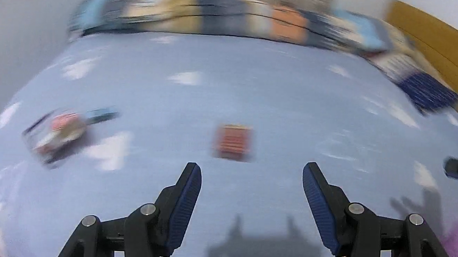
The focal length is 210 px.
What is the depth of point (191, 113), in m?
0.448
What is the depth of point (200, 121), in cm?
43.1
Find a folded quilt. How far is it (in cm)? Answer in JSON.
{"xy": [218, 15], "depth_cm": 83.4}
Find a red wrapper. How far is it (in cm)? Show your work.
Pixel: (233, 142)
Edge pixels: (215, 139), (250, 144)
Size in the image = √((250 - 215)² + (144 - 139)²) = 35 px
Real size ≈ 6.3 cm
Distance from the camera = focal length × real size / size in the image = 210 × 6.3 / 35 = 37.8 cm
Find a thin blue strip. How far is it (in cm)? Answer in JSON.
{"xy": [102, 116], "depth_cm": 37.2}
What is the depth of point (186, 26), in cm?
82.6
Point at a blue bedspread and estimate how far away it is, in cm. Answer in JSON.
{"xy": [253, 95], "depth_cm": 54.6}
